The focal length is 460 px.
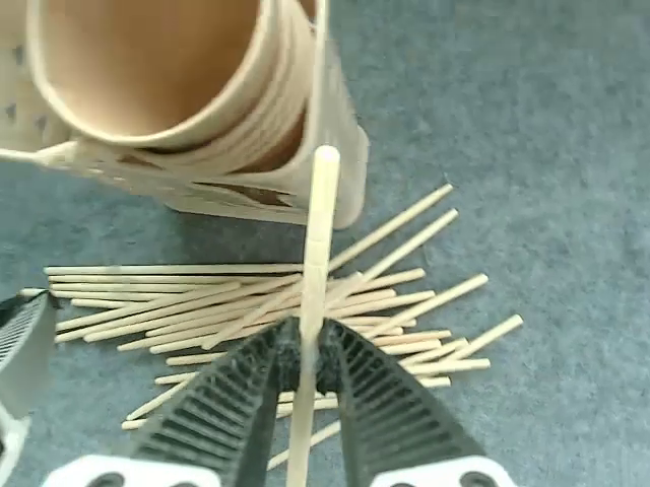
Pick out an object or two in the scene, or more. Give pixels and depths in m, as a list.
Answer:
- single chopstick [323, 224]: 0.122 m

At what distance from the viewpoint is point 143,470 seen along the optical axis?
7.2cm

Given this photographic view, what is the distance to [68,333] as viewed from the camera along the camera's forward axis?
324 millimetres

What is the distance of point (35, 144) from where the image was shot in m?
0.208

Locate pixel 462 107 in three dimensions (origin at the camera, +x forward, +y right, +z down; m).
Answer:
(0.295, 0.081, -0.088)

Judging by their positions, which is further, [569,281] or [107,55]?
[569,281]

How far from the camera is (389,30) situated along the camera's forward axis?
305 mm

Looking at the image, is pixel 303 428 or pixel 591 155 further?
pixel 591 155

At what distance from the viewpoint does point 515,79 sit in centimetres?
29.1

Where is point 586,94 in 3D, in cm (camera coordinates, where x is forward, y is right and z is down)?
(28.4, 15.4, -9.2)

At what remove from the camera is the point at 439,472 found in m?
0.075

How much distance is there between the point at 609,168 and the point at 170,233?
28.8 centimetres

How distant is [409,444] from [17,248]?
1.177 ft

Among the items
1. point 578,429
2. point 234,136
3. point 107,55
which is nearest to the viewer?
point 234,136

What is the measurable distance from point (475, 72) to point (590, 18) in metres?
0.076

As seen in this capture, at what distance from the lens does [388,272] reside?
0.963ft

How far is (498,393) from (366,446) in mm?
223

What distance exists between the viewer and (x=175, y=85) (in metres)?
0.175
